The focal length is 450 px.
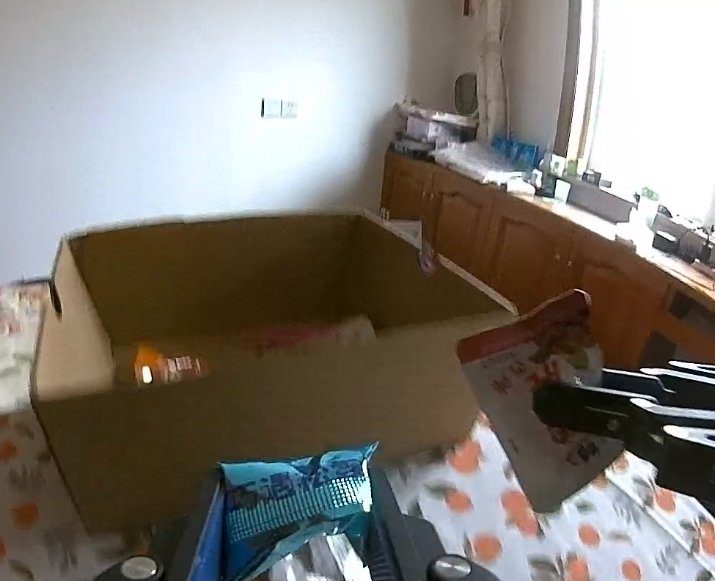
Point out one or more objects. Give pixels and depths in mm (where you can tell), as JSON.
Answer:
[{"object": "blue snack packet", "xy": [295, 505], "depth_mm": 98}, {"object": "open cardboard box", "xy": [258, 387], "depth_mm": 220}, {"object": "orange packet", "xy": [159, 365]}]

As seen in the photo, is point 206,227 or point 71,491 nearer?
point 71,491

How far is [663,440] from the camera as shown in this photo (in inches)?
4.64

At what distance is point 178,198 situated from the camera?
1881 mm

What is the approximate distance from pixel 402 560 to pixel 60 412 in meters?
0.174

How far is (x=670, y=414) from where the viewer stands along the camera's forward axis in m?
0.125

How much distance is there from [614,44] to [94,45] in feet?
7.227

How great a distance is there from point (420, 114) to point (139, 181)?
4.394 feet

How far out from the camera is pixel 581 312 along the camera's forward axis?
0.187 m

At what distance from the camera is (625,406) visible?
0.145m

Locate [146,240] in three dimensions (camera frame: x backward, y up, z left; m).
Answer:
(-0.381, 0.051, 0.191)

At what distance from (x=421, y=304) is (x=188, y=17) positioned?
1.809m

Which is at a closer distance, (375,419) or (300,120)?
(375,419)

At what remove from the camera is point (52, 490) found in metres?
0.239

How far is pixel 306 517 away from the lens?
0.095 meters

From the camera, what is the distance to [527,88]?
1.902 meters

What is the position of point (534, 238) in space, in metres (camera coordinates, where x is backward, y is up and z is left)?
(-1.595, 0.212, -0.661)

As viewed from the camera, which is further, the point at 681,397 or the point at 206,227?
the point at 206,227
